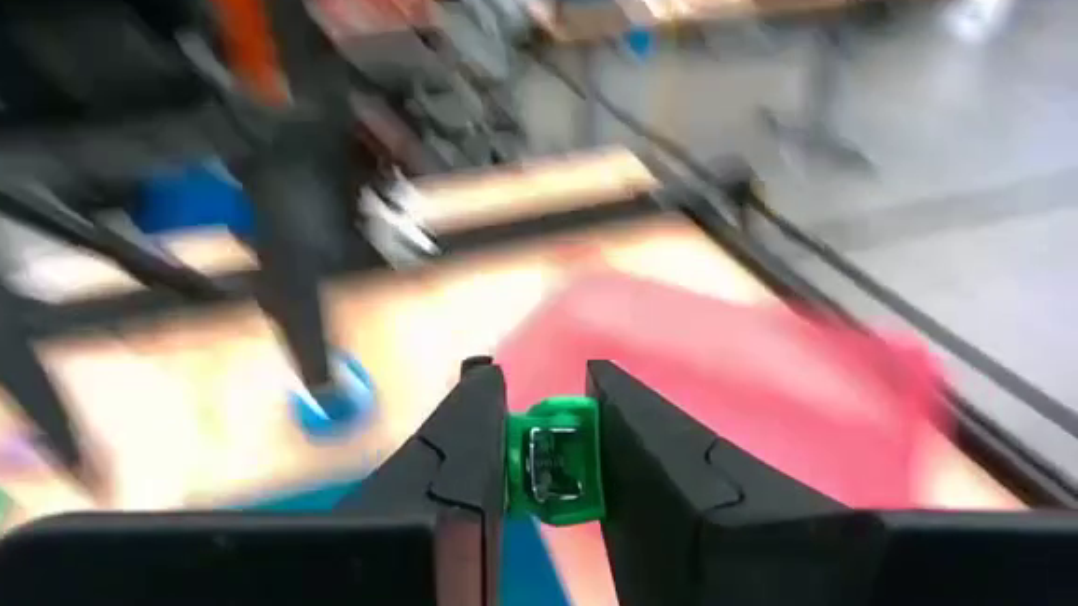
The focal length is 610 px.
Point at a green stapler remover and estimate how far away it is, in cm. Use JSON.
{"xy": [551, 465], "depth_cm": 8.8}
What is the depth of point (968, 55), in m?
3.66
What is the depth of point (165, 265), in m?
0.56
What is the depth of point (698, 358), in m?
0.47
